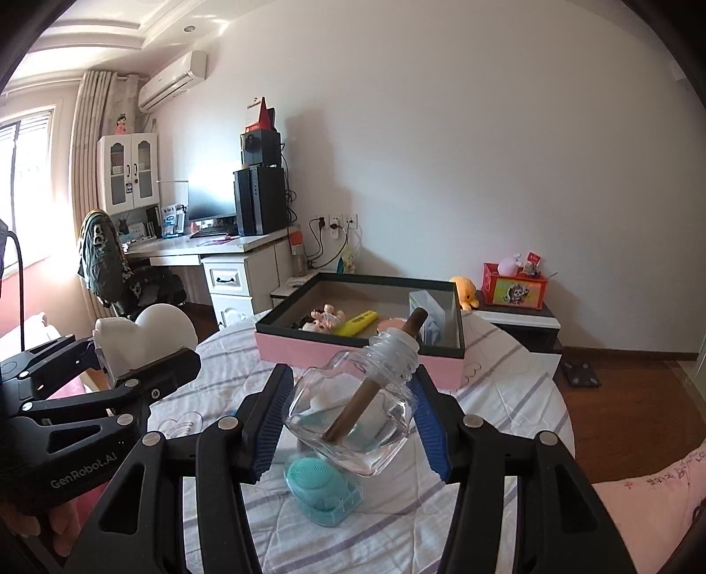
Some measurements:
From the camera, how far is the red box at [516, 291]?
Answer:
About 46.1in.
How far from the camera would you say the striped bedsheet at [485, 397] is?
Answer:
About 11.2in.
depth from camera for the brown wick stick at [375, 379]
Answer:
About 4.2in.
Is the point at [135, 227] more than 150in from where the picture was taken? Reply YES or NO.
Answer:
NO.
What's the range from the camera to the point at [405, 472]?
Answer:
About 8.2in.
Which one is farther, camera-wise: the point at [533, 350] or the point at [319, 173]?
Answer:
The point at [319, 173].
The point at [220, 250] vs the point at [481, 355], which is nearer the lens?
Answer:
The point at [481, 355].
Work out how far the point at [249, 439] is from the camera's viewpoint.
Answer:
About 2.7in.
